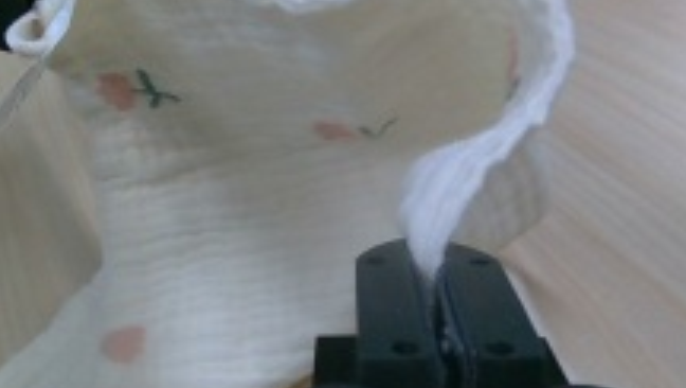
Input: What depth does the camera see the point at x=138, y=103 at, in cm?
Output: 19.5 cm
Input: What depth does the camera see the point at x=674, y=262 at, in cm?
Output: 23.2 cm
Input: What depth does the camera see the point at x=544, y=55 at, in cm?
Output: 11.2 cm
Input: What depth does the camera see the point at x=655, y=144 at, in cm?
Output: 27.5 cm
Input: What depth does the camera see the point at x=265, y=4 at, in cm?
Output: 16.9 cm
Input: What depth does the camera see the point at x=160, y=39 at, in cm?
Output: 18.3 cm
